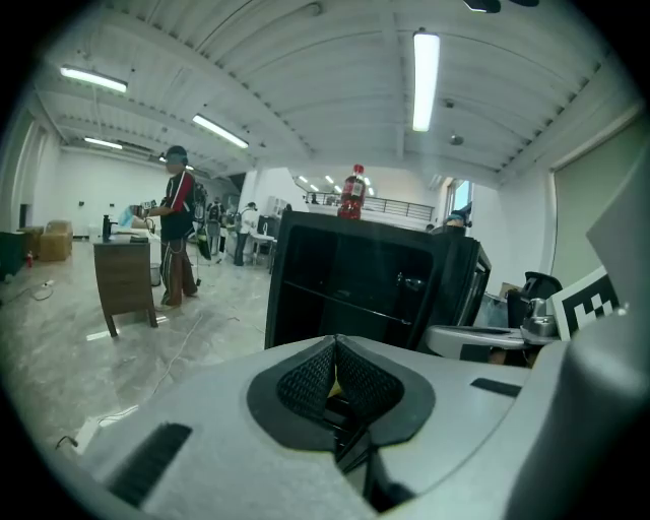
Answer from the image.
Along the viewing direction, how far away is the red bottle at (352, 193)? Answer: 34.7 centimetres
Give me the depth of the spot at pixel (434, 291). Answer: 23.5 centimetres
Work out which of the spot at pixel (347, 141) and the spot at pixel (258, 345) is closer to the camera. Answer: the spot at pixel (258, 345)
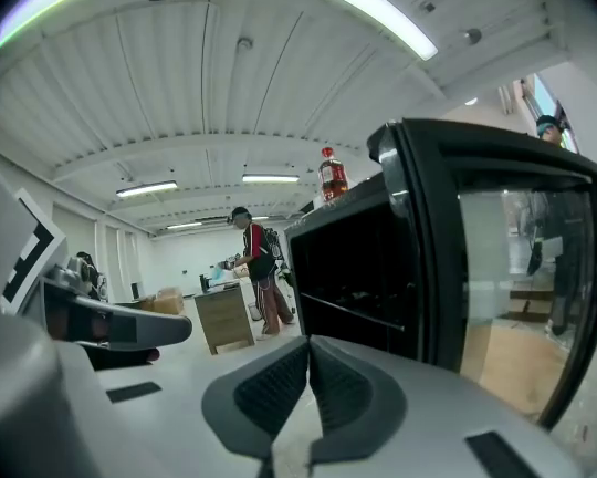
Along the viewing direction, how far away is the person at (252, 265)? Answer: 190.2 centimetres
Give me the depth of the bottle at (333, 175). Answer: 33.6 centimetres
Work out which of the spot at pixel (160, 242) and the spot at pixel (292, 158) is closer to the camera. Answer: the spot at pixel (292, 158)
